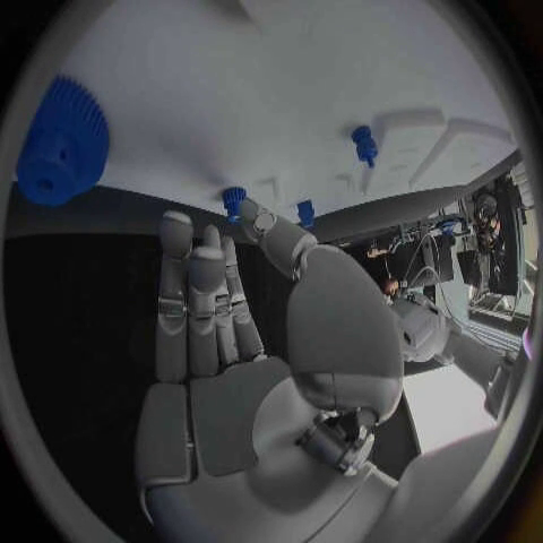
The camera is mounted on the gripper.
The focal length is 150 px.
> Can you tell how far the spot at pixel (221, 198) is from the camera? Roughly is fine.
14 cm
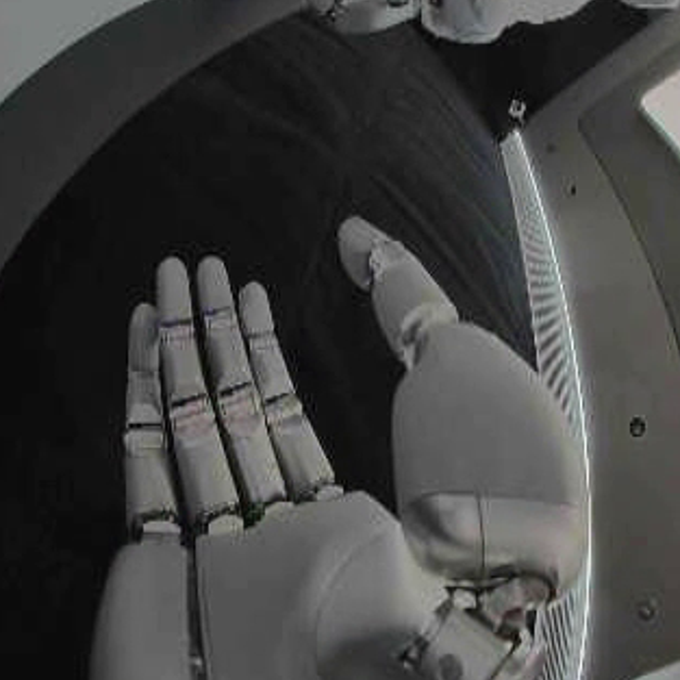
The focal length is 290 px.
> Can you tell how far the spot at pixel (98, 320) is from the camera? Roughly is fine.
38 cm
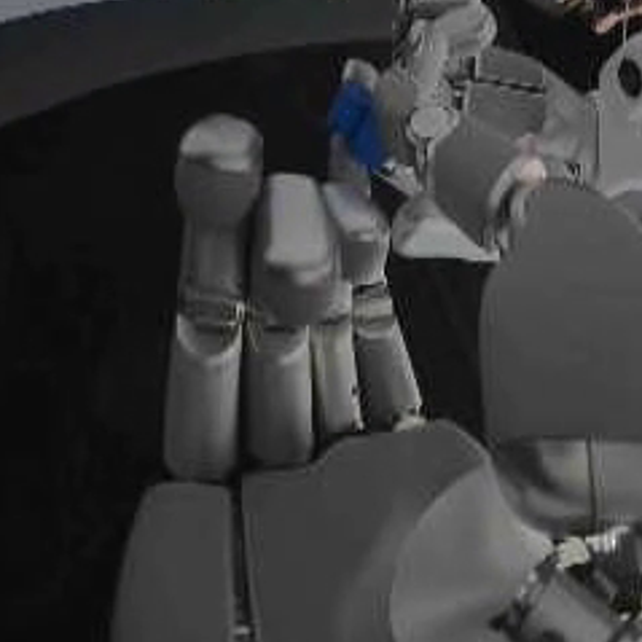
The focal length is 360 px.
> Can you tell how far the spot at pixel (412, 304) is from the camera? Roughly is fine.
92 cm
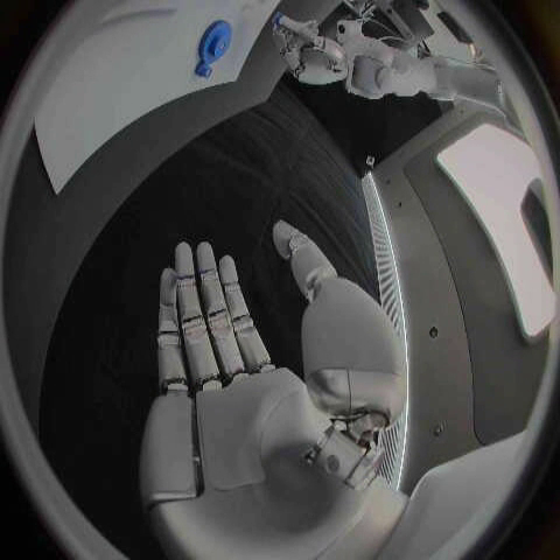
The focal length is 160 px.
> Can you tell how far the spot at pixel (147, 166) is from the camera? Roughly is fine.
20 cm
